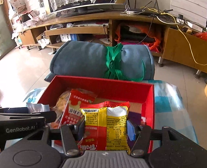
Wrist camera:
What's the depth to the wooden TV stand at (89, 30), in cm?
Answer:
I'd estimate 76.3 centimeters.
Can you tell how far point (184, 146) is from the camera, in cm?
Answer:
It's 4.9 centimeters away.
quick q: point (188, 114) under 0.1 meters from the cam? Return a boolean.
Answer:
false
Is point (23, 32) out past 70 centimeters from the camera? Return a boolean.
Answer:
true
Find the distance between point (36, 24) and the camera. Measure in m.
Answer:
Looks like 1.019 meters.
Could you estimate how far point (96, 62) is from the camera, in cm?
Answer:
Point (96, 62) sits about 35.2 centimeters away.
